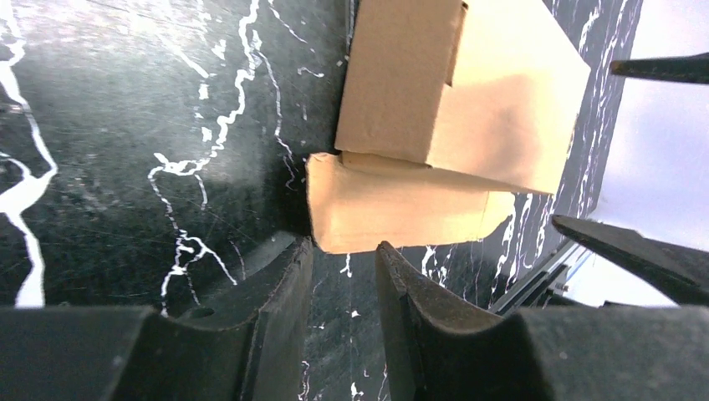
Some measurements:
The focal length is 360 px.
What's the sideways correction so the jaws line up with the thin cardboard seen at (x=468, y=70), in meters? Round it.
Around 0.05 meters right.
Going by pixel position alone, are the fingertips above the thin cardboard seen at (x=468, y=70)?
No.
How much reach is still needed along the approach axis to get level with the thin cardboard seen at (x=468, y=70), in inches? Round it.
Approx. 2 inches.
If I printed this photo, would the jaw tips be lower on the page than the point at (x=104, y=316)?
No.
